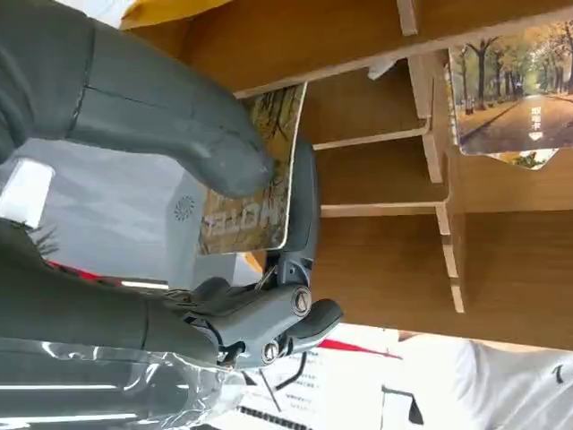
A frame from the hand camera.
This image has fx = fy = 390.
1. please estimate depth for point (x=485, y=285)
Approximately 18.0 cm.
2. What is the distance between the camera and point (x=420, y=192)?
Approximately 13.9 cm.
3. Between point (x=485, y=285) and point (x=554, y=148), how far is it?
Approximately 6.4 cm.
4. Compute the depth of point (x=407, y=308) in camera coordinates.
Approximately 19.6 cm.
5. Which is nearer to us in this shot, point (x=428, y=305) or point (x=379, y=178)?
Point (x=379, y=178).
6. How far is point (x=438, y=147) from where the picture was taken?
Approximately 13.5 cm.
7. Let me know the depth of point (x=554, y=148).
Approximately 15.4 cm.
